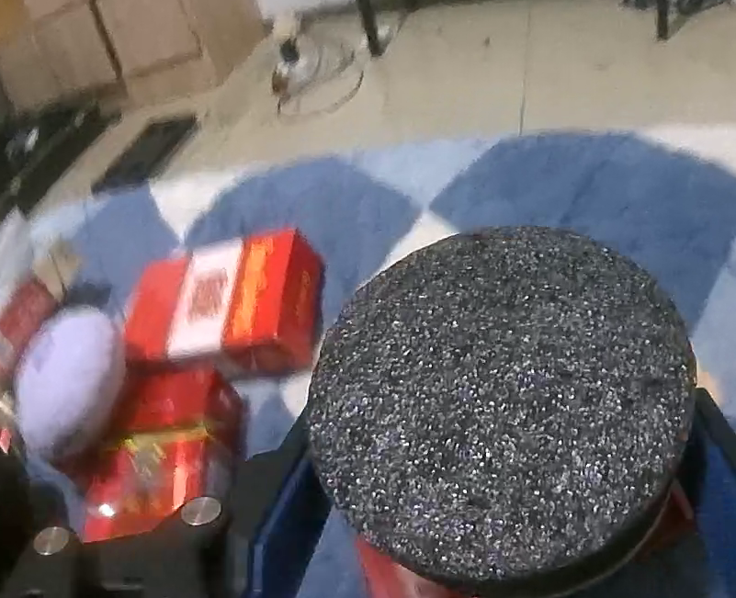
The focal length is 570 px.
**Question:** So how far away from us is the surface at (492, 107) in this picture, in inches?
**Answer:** 53.5 inches.

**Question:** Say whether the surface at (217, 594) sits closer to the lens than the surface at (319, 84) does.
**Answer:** Yes.

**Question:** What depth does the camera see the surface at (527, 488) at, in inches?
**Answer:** 3.5 inches.

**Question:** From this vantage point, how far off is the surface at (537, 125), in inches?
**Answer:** 49.4 inches.

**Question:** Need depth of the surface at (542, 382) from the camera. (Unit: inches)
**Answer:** 3.8 inches.

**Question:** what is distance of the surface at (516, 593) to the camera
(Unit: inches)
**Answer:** 3.7 inches.

